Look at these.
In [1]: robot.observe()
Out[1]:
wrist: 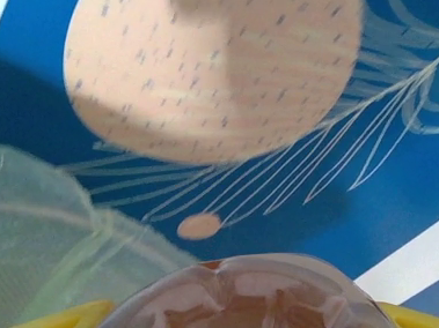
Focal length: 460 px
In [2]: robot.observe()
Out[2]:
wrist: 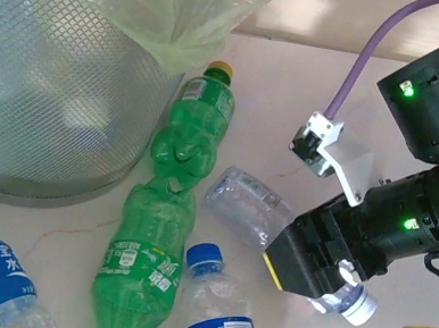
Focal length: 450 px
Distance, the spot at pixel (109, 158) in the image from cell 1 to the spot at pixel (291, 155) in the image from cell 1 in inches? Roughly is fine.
5 in

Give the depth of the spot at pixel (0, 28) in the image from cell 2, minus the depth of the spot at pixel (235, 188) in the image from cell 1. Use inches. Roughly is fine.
-5 in

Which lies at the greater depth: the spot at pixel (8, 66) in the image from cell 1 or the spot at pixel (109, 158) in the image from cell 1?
the spot at pixel (109, 158) in the image from cell 1

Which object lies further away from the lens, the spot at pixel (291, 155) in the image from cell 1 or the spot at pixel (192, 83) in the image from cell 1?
the spot at pixel (291, 155) in the image from cell 1

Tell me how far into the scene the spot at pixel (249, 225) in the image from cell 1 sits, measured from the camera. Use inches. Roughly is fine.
15 in

